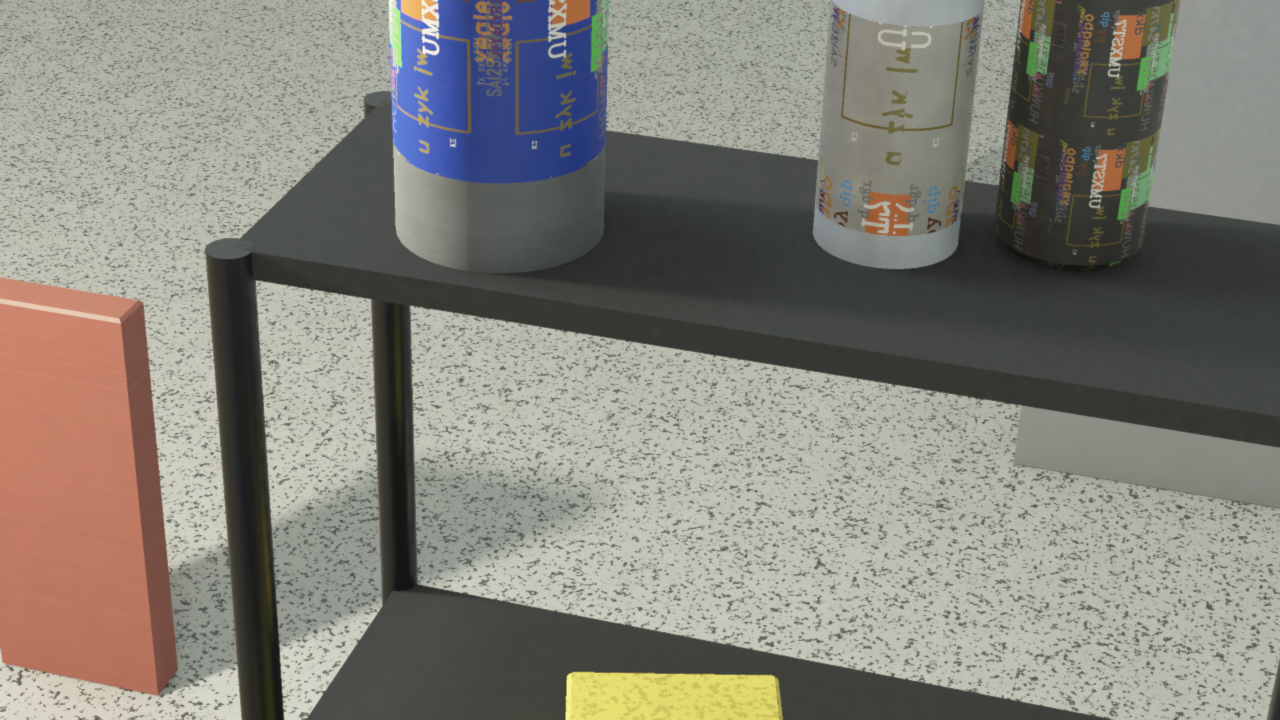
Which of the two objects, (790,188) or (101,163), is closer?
(790,188)

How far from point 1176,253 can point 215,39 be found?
4.04m

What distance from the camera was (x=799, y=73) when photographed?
15.304 feet

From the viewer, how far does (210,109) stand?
14.449ft

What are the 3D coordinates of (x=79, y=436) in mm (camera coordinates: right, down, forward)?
(-665, 91, 2587)

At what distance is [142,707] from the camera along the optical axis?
8.977ft

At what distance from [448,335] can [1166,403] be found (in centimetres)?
284.0

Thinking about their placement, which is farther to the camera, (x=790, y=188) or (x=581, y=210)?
(x=790, y=188)

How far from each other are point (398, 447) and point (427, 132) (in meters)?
0.30

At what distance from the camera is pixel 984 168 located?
4.26 meters

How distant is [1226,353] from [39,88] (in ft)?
12.97

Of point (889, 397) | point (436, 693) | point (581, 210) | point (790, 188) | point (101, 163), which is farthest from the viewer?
point (101, 163)

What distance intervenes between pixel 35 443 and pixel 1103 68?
199.1 cm

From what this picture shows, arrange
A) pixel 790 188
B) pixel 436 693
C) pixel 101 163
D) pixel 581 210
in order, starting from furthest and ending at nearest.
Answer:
pixel 101 163
pixel 436 693
pixel 790 188
pixel 581 210

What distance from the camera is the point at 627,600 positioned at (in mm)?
2966

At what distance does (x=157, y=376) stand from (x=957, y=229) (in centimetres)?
270.4

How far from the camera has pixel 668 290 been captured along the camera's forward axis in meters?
0.88

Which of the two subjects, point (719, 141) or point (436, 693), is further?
point (719, 141)

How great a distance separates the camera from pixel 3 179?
4.09 metres

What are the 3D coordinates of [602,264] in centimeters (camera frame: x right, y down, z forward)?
(-1.5, -3.9, 89.5)

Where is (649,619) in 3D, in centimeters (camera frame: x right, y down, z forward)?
(1.3, 34.9, 292.9)

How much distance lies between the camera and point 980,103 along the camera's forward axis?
14.916 ft

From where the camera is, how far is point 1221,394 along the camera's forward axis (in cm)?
81.5
